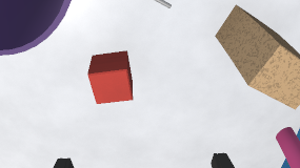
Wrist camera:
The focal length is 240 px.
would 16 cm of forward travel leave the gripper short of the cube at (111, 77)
no
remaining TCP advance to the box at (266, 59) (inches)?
2.1 in.
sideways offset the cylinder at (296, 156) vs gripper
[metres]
Should be 0.221 m right.
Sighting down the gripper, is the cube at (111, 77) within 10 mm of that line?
no
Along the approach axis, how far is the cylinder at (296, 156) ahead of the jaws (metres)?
About 0.086 m along the axis.
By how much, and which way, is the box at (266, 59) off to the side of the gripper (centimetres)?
Estimate: 8.7 cm right.
